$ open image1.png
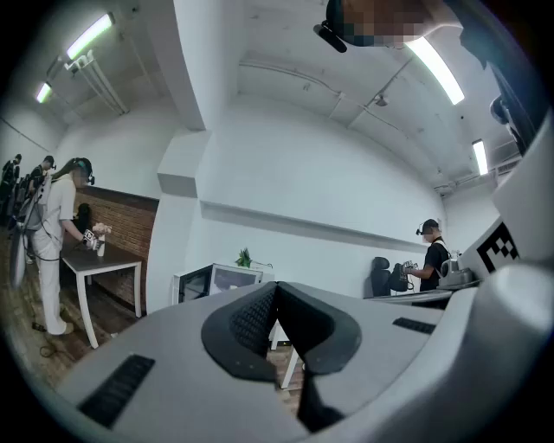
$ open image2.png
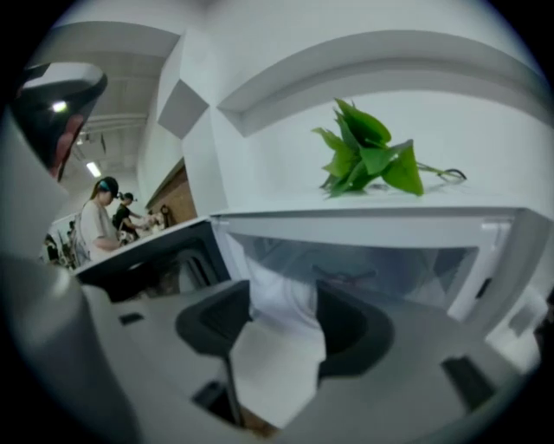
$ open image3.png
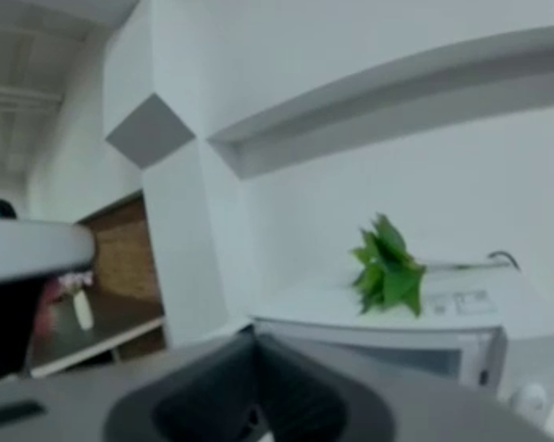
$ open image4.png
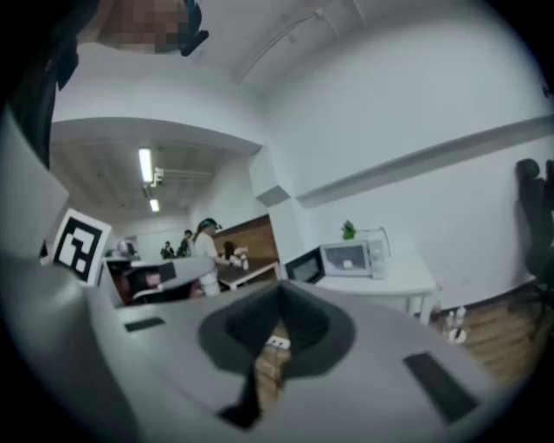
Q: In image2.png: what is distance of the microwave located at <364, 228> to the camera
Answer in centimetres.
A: 8
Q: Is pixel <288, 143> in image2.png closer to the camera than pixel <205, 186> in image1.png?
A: Yep
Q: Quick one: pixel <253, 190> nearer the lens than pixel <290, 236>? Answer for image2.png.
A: Nope
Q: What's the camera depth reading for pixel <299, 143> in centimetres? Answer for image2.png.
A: 51
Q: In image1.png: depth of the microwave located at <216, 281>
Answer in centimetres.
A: 81
